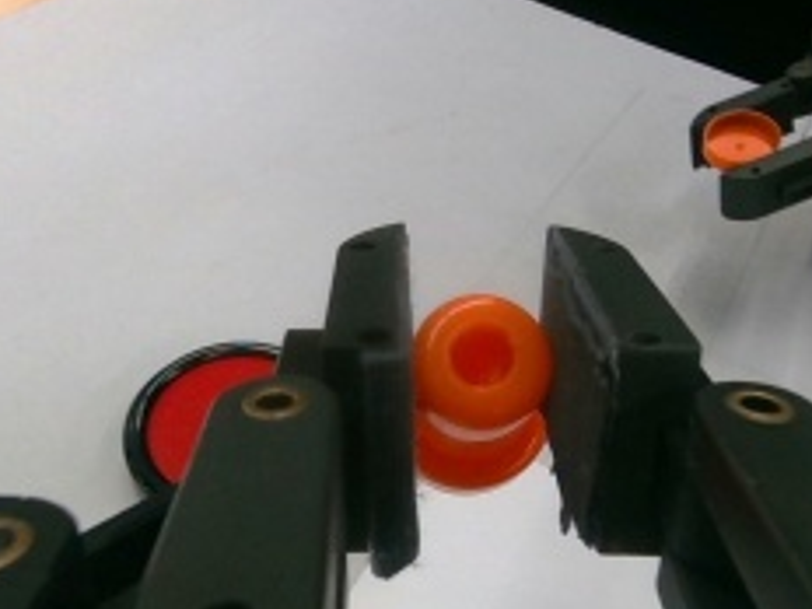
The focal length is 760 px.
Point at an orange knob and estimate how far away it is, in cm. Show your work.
Pixel: (481, 355)
Endpoints: (483, 295), (483, 488)
Size in the image = 488 - 295 = 193 px
True size ~ 2.7 cm
Distance from the camera = focal length * true size / size in the image = 760 * 2.7 / 193 = 10.6 cm
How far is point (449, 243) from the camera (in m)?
0.322
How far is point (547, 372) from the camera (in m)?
0.103
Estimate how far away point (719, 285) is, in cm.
33.0
